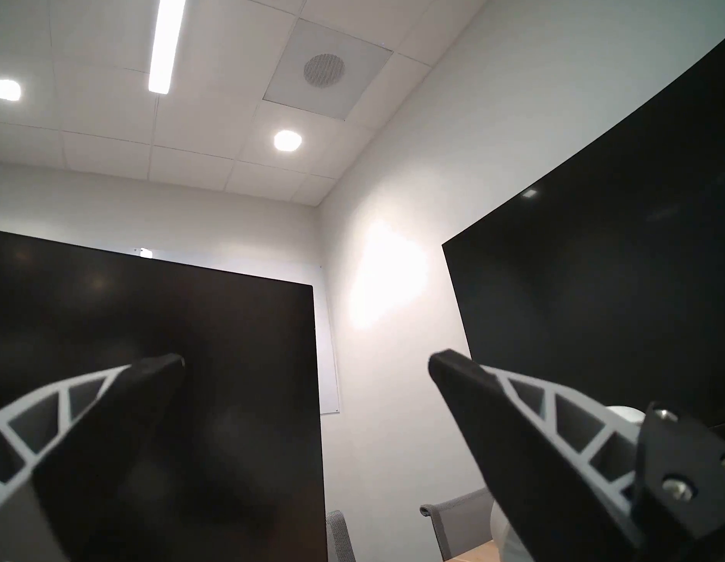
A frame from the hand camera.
Query: am i right that pixel [427, 308] is further from camera than pixel [653, 156]
Result: yes
Query: Pixel [634, 28] is how far from the camera in meters? Just the number.
Result: 1.19
Query: the depth at pixel [28, 45] in meters? Just the number.
Result: 1.43
Query: Let me know the depth of pixel [187, 230]. In meters, please. Just the number.
Result: 2.73
Query: Give an estimate of the distance between pixel [427, 308] and pixel [28, 45]. In meters, please. Just the number.
Result: 2.61
Query: Measured from the camera, is pixel [333, 181] farther than pixel [590, 350]?
Result: yes
Query: Now find how far pixel [187, 230] is from pixel [653, 156]. In meters, please. Just the number.
Result: 2.78
